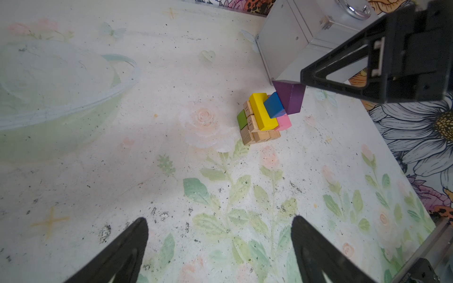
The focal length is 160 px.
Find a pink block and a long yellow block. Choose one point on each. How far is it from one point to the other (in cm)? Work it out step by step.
Pink block: at (284, 122), depth ~ 27.2 cm
Long yellow block: at (262, 112), depth ~ 26.2 cm
Difference across the image ~ 4.4 cm
Depth difference = 27.2 - 26.2 = 1.0 cm
Distance = sqrt(difference across the image**2 + depth difference**2) = sqrt(4.4**2 + 1.0**2) = 4.5 cm
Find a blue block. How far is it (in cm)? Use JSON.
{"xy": [274, 105], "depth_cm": 25.2}
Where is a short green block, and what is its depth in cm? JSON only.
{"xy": [242, 119], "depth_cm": 31.7}
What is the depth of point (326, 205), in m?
0.330
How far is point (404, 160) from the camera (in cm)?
52.3
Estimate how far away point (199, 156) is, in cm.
27.6
